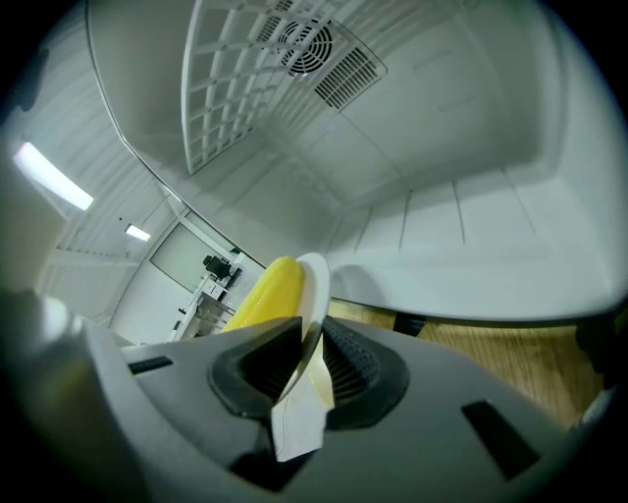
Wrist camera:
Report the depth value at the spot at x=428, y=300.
100 millimeters
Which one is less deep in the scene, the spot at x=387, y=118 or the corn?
the corn
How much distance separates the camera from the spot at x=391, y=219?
187 millimeters
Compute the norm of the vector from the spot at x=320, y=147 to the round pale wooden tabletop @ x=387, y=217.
This photo doesn't show any round pale wooden tabletop.
